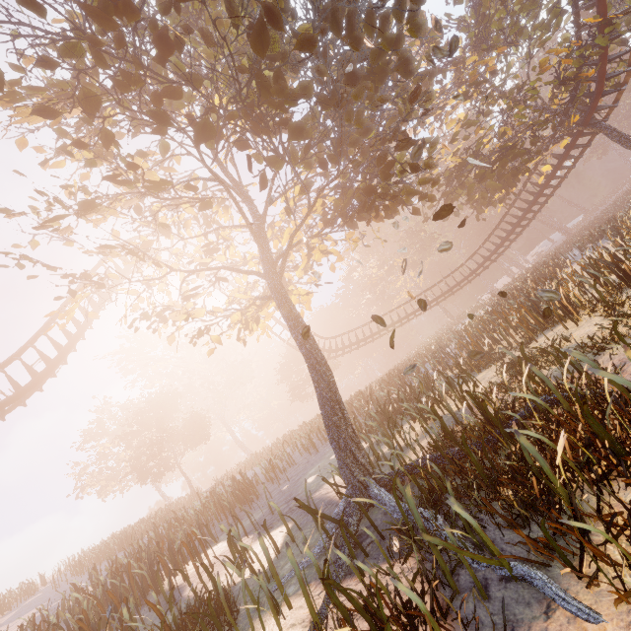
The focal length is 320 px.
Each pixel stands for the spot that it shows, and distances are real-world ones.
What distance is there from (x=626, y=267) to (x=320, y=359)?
9.35m

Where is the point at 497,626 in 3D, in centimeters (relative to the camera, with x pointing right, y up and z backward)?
(146, -249, -253)

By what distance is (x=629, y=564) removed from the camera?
2264 mm

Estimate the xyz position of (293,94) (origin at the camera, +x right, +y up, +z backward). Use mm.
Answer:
(-353, 3522, -5020)

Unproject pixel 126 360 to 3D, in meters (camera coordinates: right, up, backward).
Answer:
(-27.47, -6.53, -45.91)

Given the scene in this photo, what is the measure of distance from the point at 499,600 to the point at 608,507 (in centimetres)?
130

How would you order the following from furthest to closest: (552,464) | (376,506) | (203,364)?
1. (203,364)
2. (376,506)
3. (552,464)

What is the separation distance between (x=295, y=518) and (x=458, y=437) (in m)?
4.72

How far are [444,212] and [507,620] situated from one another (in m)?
4.21

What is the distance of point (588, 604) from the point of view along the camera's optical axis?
2.26m

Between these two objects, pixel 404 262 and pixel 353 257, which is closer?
pixel 404 262

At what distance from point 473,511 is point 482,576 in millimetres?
1107

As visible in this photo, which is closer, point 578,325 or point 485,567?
point 485,567

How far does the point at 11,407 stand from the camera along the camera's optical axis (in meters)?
14.5

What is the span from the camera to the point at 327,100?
6.28m

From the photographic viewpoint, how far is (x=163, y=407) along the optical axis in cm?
3372

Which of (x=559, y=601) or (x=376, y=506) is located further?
(x=376, y=506)

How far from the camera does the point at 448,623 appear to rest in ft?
8.83

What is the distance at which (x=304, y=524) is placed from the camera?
7.38m

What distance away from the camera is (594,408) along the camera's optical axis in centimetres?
419

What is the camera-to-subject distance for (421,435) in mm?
8555

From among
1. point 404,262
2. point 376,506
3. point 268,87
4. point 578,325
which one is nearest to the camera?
point 268,87

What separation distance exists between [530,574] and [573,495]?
2.40 feet
